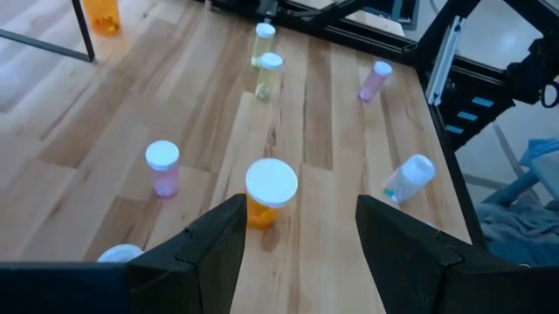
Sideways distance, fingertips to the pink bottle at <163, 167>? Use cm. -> Maybe 10.7 cm to the left.
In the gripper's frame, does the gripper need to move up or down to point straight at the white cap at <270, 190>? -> Move down.
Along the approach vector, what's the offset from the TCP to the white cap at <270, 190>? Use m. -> About 0.117 m along the axis.
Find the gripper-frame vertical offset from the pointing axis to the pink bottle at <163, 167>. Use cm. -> It's 3.0 cm down.
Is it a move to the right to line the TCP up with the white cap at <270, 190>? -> No
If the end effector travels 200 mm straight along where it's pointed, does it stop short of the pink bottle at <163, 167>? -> No
